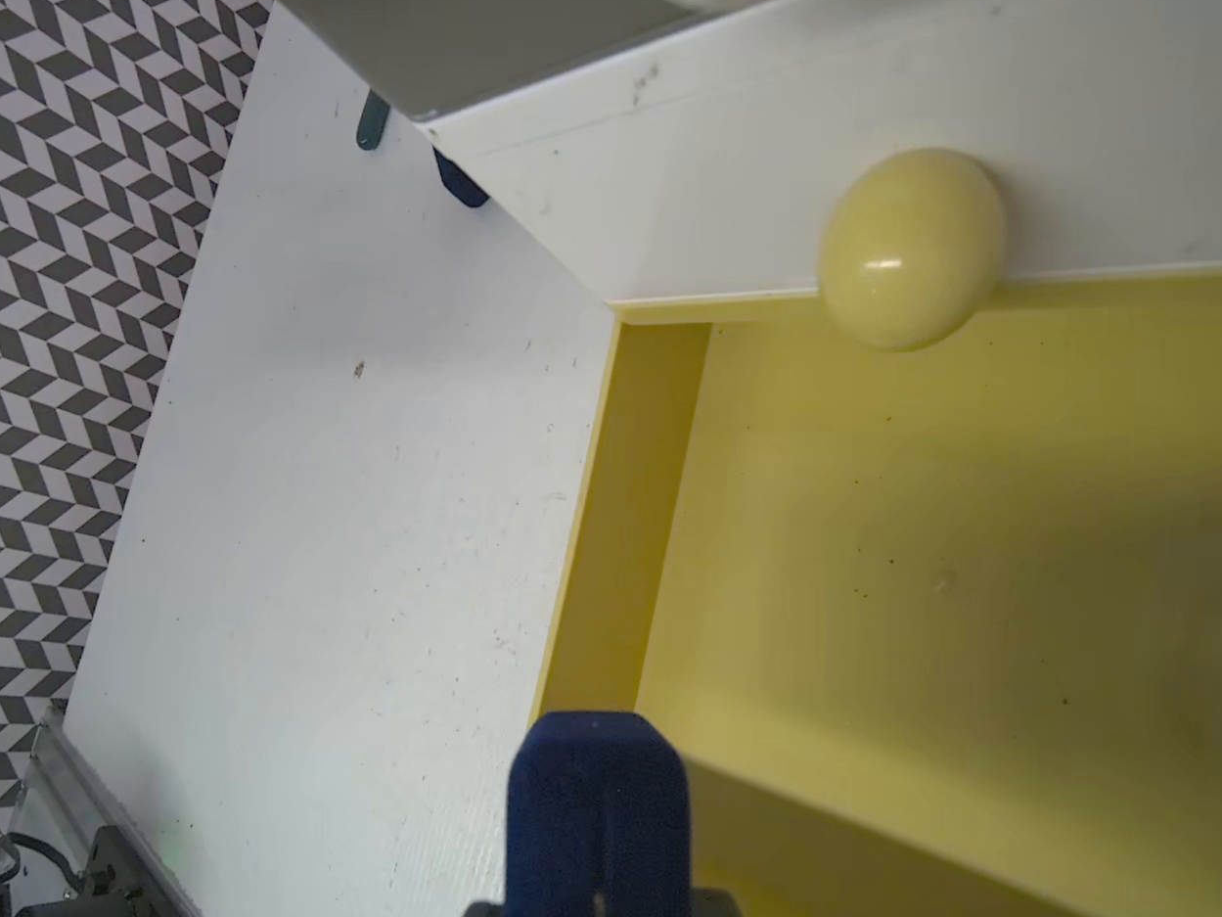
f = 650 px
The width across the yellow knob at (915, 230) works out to 3 centimeters.
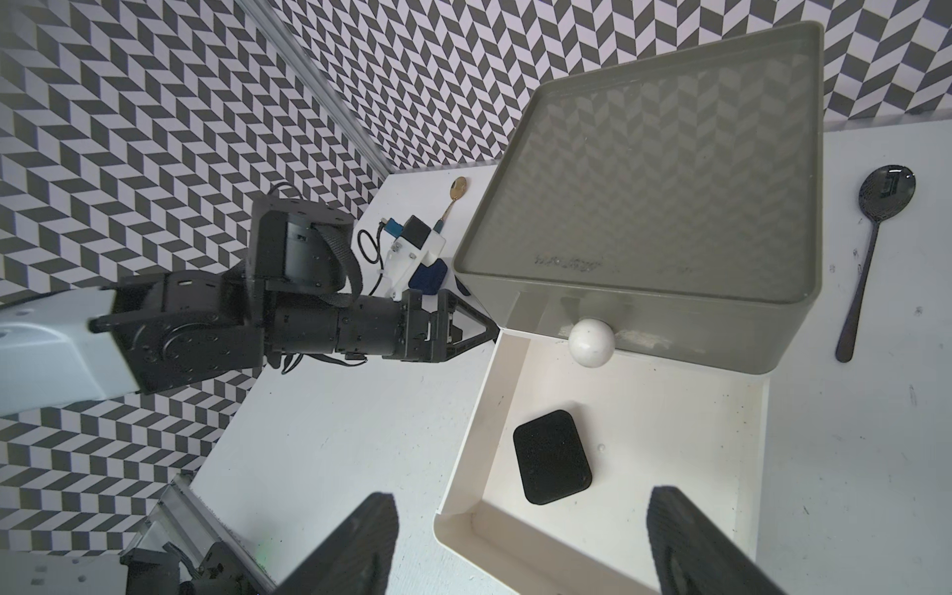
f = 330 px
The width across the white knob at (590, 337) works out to 3 centimeters.
